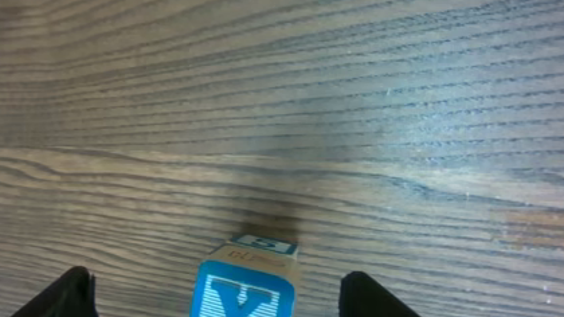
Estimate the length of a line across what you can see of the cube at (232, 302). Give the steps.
Physical size ≈ 2.9 cm
Edges: (194, 295), (291, 314)
Size in pixels = √((291 - 194)² + (314 - 295)²) = 99 px
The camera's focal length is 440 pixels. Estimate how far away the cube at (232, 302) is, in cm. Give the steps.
Depth = focal length × physical size / size in pixels = 440 × 2.9 / 99 = 12.9 cm
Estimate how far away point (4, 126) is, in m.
0.26
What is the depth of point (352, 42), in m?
0.22
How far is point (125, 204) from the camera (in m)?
0.24
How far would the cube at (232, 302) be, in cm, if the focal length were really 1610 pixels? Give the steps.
Depth = focal length × physical size / size in pixels = 1610 × 2.9 / 99 = 47.2 cm
